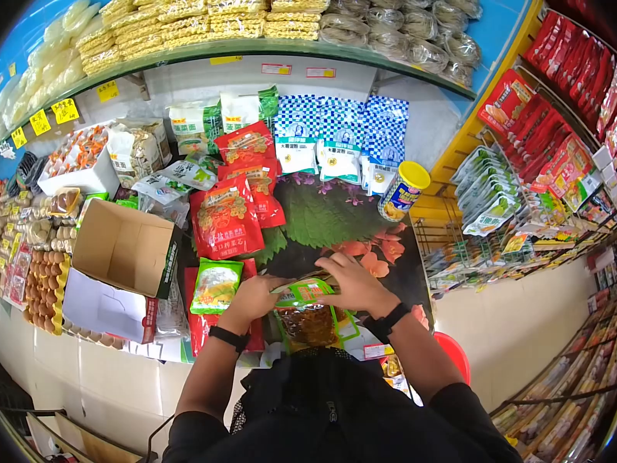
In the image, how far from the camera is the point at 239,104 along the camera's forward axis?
67.3 centimetres

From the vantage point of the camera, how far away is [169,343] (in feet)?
1.549

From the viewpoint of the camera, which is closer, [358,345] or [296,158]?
[358,345]

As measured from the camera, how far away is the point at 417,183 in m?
0.613

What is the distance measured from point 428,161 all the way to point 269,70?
583 millimetres

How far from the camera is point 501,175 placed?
0.439 m

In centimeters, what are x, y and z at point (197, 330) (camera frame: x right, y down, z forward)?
(-26.5, 23.7, 48.7)

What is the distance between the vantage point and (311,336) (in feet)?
1.683

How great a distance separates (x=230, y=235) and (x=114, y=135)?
1.788 feet

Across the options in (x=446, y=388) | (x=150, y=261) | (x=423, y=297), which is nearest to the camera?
(x=446, y=388)

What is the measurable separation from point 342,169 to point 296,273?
40.3 cm

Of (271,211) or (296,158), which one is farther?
(296,158)

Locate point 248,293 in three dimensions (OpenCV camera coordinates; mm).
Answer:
(-117, 122, 445)

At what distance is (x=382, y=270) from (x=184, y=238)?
0.600 metres

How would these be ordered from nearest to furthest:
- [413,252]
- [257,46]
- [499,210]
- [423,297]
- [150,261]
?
[257,46]
[499,210]
[150,261]
[423,297]
[413,252]

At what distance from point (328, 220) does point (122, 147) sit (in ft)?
2.374

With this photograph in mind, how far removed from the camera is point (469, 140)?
516 millimetres

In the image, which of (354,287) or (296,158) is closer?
(354,287)

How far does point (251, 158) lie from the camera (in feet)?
2.433

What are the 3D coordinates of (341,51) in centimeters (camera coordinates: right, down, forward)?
(6.5, -35.6, 36.8)

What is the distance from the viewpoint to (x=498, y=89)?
1.095 ft

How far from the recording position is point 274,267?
629 millimetres

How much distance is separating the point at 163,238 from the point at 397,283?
2.209 ft
